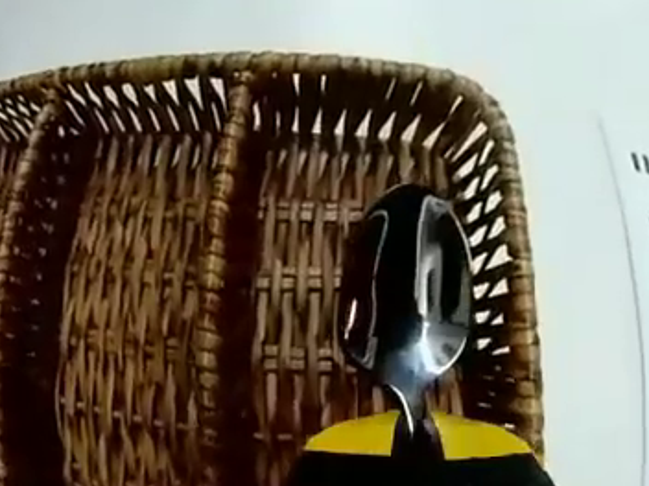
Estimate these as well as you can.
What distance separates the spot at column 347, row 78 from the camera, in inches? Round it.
5 in
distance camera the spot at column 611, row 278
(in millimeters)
141 mm
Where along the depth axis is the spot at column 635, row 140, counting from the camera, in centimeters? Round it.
17 cm
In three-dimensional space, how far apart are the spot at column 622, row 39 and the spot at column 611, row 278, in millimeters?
204 mm
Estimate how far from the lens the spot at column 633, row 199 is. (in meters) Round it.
0.15 m
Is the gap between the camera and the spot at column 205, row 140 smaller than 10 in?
Yes
